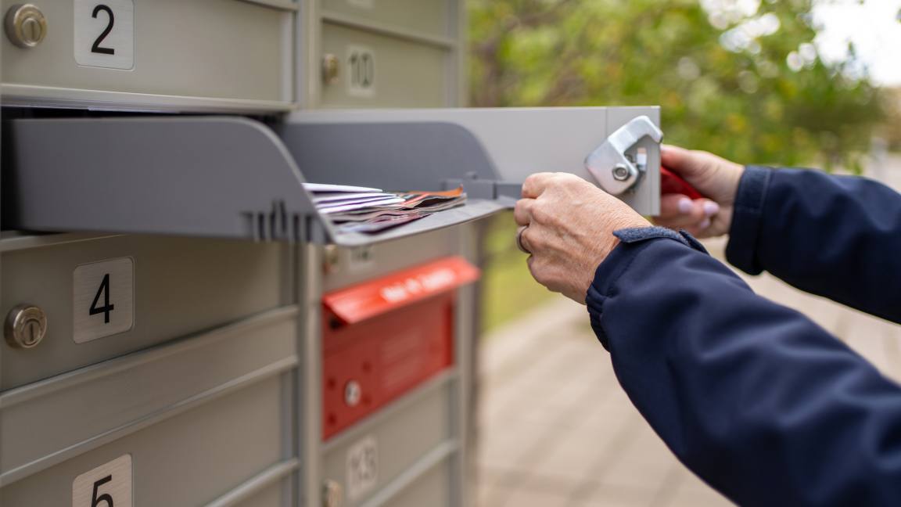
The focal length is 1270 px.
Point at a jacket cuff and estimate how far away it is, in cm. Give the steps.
Location: (622, 264)
Edge pixels: (587, 308), (662, 228)
Span in the image = √((662 − 587)² + (308 − 228)²) = 110 px
True span ≈ 9.4 cm
Distance = focal length × true span / span in the image = 1270 × 9.4 / 110 = 108.5 cm
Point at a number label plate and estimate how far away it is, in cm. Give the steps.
Location: (102, 299)
Edge pixels: (88, 341), (116, 259)
Span in the image = √((116 − 88)² + (341 − 259)²) = 87 px
True span ≈ 7.7 cm
Distance = focal length × true span / span in the image = 1270 × 7.7 / 87 = 112.4 cm
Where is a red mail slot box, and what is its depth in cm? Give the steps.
Location: (387, 338)
Edge pixels: (322, 437), (460, 257)
Span in the image = √((460 − 322)² + (437 − 257)²) = 227 px
True span ≈ 28.6 cm
Distance = focal length × true span / span in the image = 1270 × 28.6 / 227 = 160.0 cm
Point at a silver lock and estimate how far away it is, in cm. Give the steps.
Location: (617, 158)
Edge pixels: (600, 186), (650, 118)
Span in the image = √((650 − 600)² + (186 − 118)²) = 84 px
True span ≈ 8.0 cm
Distance = focal length × true span / span in the image = 1270 × 8.0 / 84 = 121.0 cm
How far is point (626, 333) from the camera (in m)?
1.04
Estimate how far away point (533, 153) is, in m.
1.25
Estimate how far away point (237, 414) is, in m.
1.31
